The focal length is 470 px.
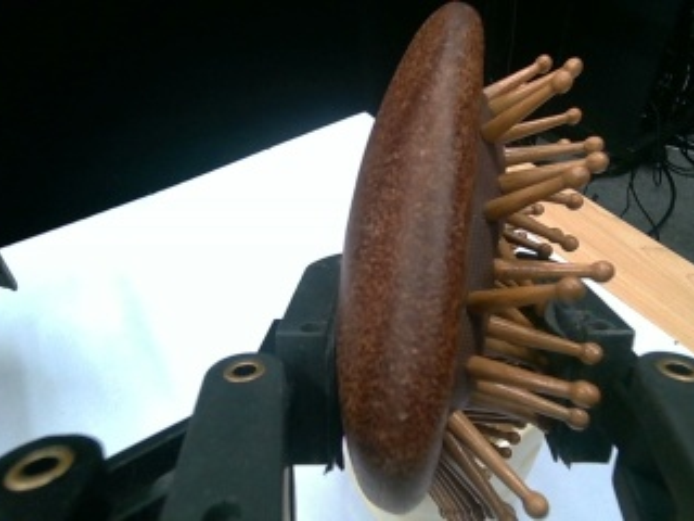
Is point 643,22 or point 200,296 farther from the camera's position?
point 643,22

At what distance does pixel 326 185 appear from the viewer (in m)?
0.469

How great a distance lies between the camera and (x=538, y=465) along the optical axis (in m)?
0.263

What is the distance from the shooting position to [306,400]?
0.076m

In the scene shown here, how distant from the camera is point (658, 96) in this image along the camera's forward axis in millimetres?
1443

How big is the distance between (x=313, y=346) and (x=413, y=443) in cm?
2.2

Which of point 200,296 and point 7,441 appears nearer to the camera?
point 7,441

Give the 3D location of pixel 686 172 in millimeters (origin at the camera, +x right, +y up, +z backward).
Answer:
(1141, 296, -1476)

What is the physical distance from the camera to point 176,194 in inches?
18.91

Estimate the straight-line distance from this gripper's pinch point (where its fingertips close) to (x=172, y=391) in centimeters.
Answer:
26.8

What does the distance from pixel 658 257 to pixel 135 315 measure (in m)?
0.430

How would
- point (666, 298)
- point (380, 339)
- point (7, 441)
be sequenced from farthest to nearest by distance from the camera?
point (666, 298) → point (7, 441) → point (380, 339)

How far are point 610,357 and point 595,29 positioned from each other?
60.55 inches

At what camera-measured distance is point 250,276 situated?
39.3 centimetres

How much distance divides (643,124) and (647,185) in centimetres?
20.4

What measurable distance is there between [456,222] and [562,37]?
1542 mm

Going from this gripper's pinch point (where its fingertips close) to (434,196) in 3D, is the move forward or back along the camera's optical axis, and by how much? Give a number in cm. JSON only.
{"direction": "back", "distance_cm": 4.6}

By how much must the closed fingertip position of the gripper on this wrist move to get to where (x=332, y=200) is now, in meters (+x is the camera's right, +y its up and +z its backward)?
(-0.032, 0.063, -0.339)

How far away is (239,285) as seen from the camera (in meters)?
0.388

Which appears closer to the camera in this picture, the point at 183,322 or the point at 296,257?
the point at 183,322

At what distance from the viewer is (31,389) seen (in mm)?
341

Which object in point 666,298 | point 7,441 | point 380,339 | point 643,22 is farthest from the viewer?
point 643,22

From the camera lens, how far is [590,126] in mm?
1459

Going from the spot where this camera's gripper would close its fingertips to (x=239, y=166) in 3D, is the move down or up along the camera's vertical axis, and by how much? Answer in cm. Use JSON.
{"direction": "up", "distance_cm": 10.5}

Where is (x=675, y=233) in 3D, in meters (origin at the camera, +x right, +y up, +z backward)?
(0.971, 0.080, -1.302)

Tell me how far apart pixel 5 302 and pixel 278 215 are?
225 millimetres

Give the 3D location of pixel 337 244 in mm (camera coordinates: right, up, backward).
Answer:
(-7, 14, -410)
